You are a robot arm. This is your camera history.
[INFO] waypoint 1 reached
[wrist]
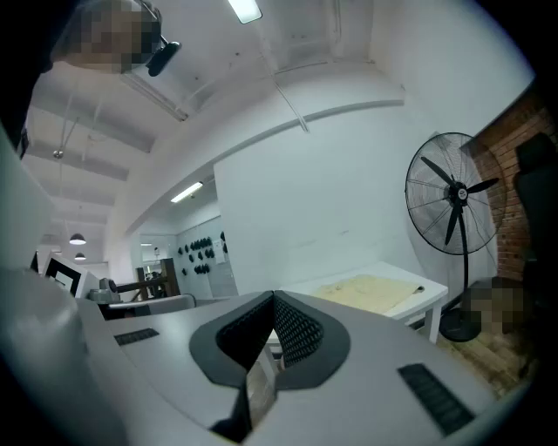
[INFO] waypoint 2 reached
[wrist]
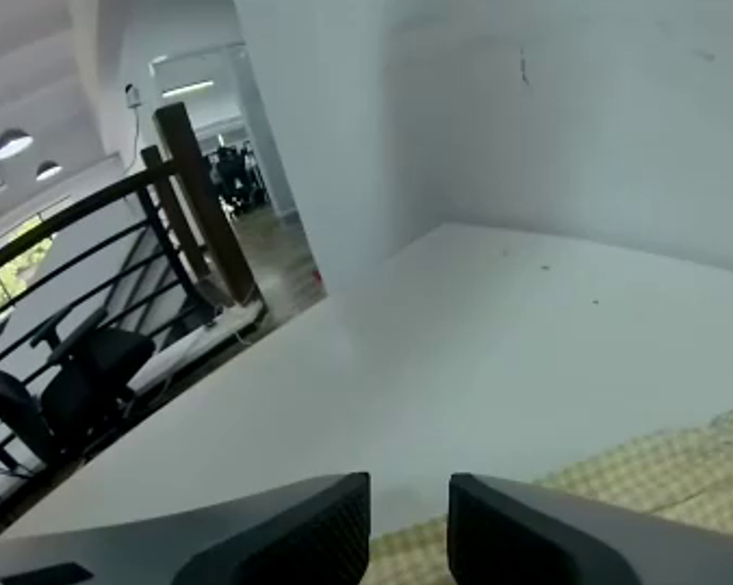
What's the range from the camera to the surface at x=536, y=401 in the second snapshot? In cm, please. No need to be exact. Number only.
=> 17
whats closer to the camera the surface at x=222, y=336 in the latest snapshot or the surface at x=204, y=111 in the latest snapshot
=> surface at x=222, y=336 in the latest snapshot
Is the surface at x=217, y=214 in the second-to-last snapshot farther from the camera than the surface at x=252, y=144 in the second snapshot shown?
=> No.
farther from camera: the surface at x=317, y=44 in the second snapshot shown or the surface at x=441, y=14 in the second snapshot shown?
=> surface at x=317, y=44 in the second snapshot shown
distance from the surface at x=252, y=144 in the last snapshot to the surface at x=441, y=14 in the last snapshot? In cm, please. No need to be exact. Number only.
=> 474
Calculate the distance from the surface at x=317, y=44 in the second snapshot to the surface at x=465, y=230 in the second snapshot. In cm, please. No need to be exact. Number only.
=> 37
